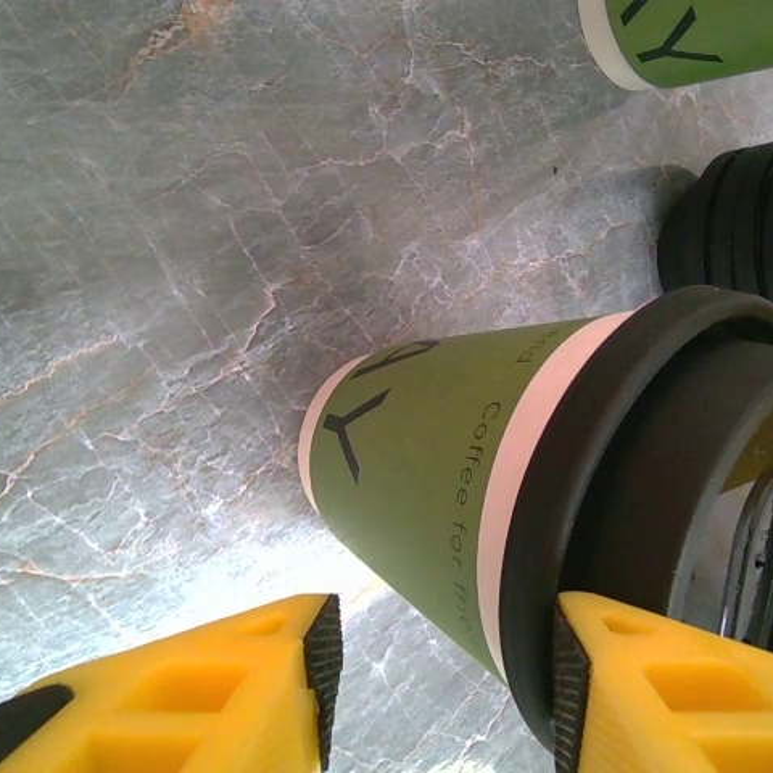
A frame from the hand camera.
Prompt: I need to line up with the black lid seen at (633, 467). How far sideways?
[A] left 0.03 meters
[B] right 0.03 meters
Response: B

Prompt: In this picture, how far from the camera is the black lid seen at (633, 467)?
[A] 0.15 meters
[B] 0.09 meters
Response: B

